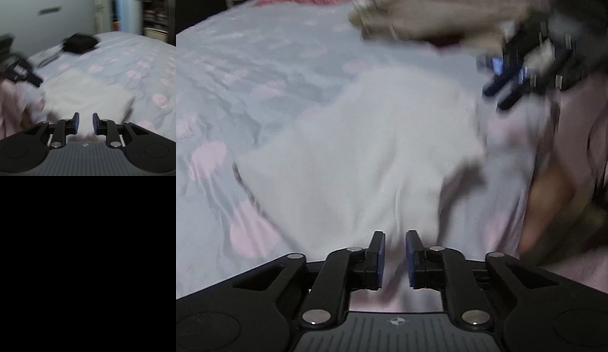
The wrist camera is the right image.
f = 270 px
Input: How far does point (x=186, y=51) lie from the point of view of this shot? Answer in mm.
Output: I'd estimate 710mm.
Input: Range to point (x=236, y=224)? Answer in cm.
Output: Close to 25.2cm.
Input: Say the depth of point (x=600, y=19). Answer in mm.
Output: Depth: 166mm.
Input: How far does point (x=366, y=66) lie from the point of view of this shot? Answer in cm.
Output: About 48.9cm from the camera.
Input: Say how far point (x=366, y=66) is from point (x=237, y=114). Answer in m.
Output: I'd say 0.253m.
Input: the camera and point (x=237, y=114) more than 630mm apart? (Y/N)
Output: N.
